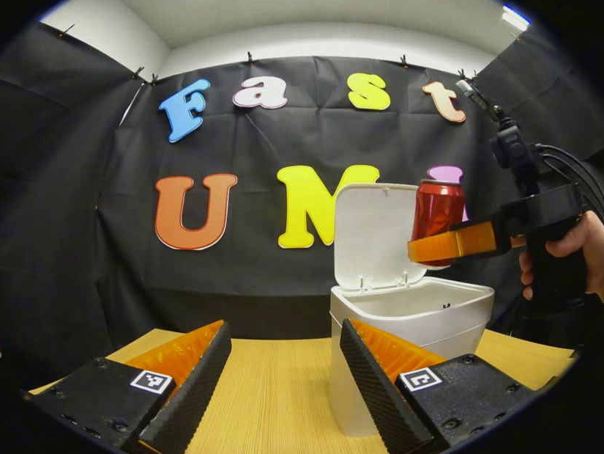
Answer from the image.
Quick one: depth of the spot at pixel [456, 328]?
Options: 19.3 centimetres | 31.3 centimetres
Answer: 19.3 centimetres
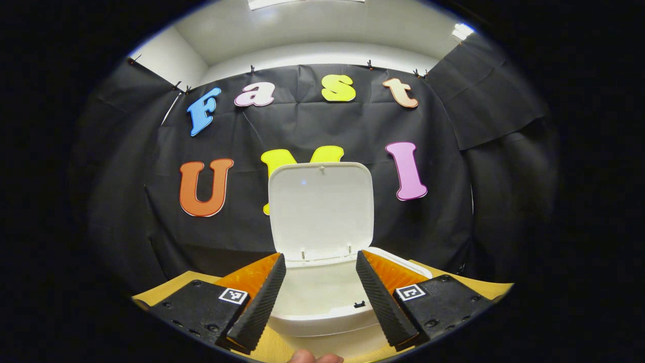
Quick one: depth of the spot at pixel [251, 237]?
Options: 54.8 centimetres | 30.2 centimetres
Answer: 54.8 centimetres
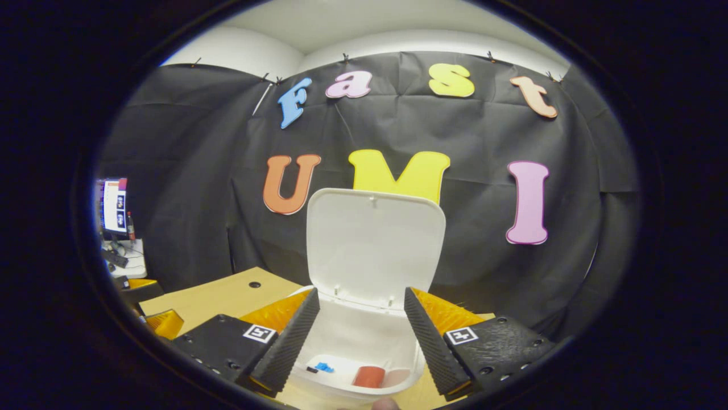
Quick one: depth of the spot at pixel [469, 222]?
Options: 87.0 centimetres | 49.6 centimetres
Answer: 49.6 centimetres
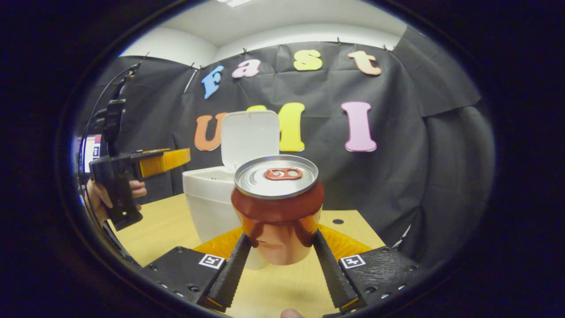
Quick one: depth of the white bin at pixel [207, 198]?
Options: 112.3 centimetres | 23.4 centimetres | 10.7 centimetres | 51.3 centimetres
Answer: 23.4 centimetres
